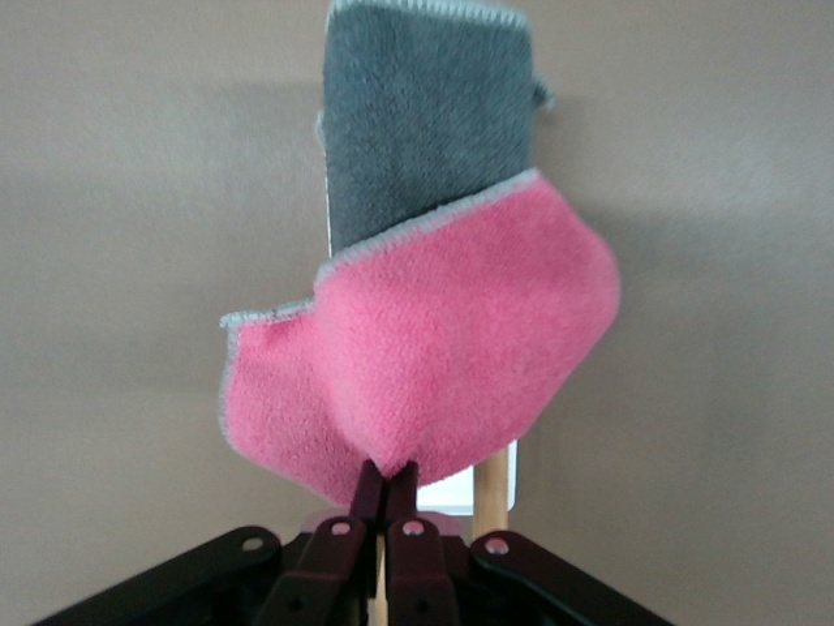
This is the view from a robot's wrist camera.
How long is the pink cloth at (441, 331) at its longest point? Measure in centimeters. 15.4
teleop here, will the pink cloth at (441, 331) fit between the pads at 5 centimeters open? Nope.
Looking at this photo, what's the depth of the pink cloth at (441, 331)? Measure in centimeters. 16.0
